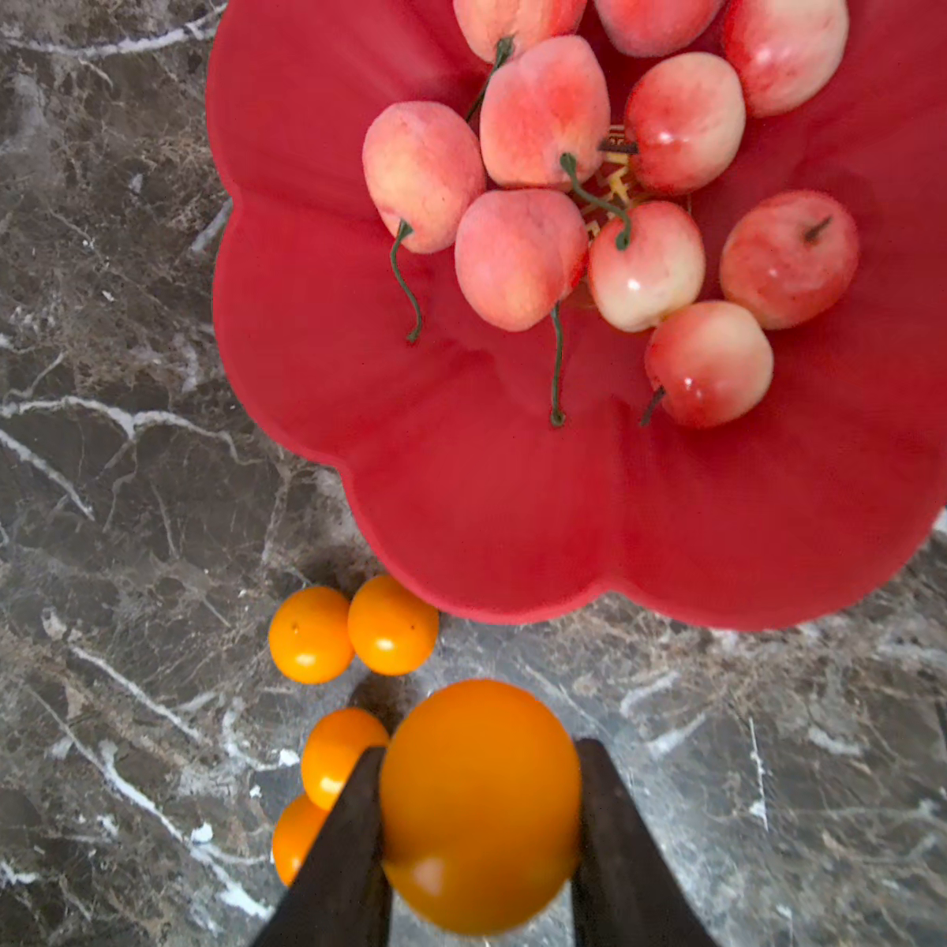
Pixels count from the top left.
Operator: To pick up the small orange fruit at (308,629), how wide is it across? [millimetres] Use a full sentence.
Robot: The small orange fruit at (308,629) measures 28 millimetres across.
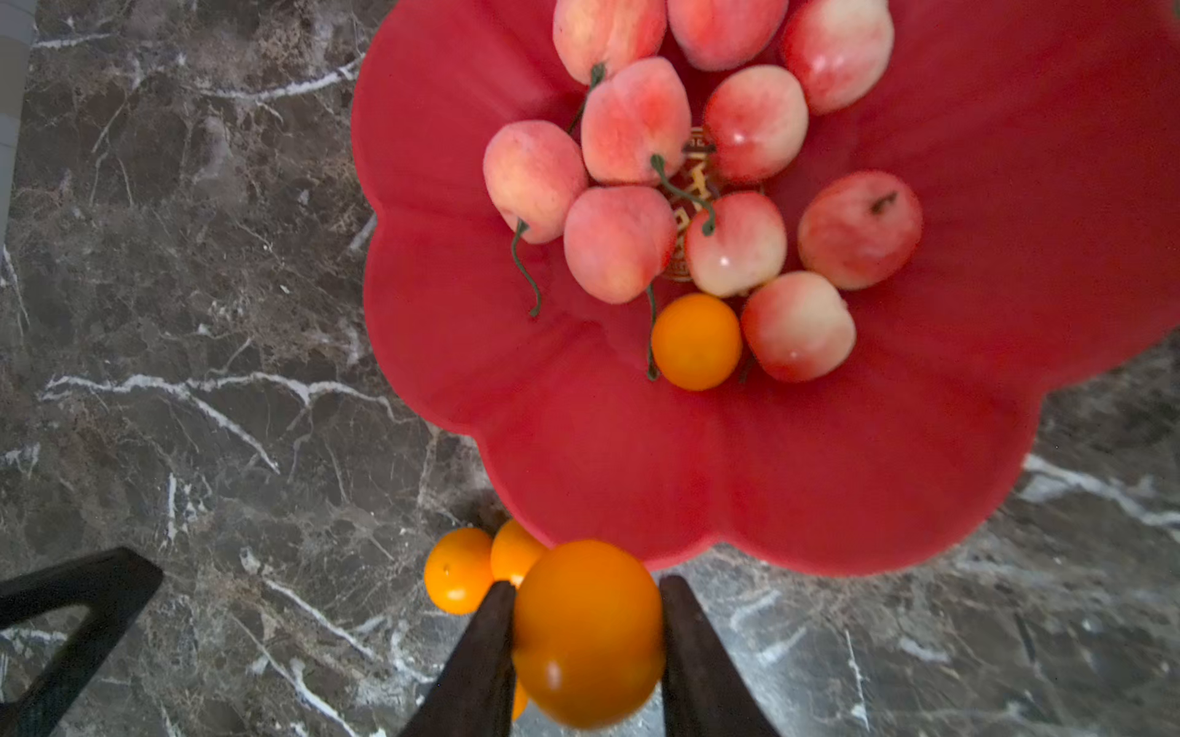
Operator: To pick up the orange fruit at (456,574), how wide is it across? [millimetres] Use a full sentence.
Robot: The orange fruit at (456,574) measures 29 millimetres across.
